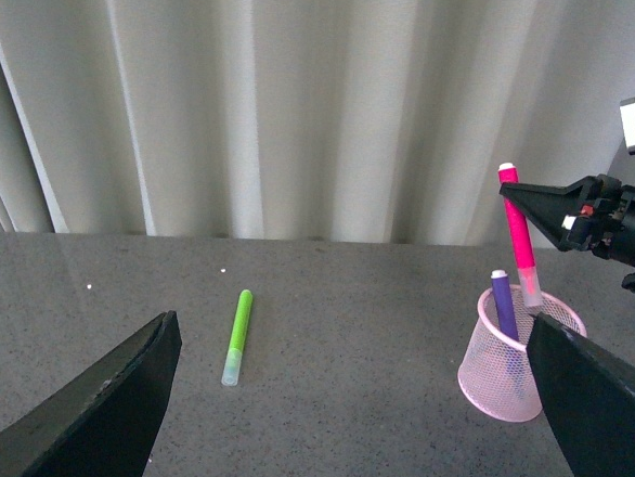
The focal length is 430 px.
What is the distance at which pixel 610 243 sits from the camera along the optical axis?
0.297 m

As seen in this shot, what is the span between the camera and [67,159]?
574 millimetres

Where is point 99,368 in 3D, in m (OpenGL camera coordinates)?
(-0.039, -0.023, -0.077)

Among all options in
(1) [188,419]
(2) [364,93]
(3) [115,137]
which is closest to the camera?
(1) [188,419]

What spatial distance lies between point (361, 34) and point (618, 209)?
34.2 cm

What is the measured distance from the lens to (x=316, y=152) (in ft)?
1.985

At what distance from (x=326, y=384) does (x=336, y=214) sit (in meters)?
0.295

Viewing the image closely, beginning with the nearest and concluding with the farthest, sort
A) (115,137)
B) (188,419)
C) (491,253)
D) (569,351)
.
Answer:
(569,351) < (188,419) < (115,137) < (491,253)

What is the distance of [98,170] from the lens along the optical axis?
60.9cm

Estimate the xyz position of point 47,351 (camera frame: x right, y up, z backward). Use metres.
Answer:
(-0.281, -0.118, -0.442)

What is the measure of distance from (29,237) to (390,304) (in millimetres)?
523

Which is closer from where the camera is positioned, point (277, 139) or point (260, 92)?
point (260, 92)

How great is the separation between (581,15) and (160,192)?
57.8cm

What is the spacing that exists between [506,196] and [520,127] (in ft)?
1.008

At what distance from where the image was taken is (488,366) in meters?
0.387

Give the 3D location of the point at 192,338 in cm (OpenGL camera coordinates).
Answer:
(-13.7, -10.9, -46.9)

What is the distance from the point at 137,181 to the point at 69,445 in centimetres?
60.1

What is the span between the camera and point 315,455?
362mm

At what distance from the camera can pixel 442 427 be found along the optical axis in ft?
1.289

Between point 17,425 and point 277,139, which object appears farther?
point 277,139

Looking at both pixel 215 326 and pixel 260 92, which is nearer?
pixel 215 326

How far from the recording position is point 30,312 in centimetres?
48.9

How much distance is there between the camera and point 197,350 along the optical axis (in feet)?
1.489
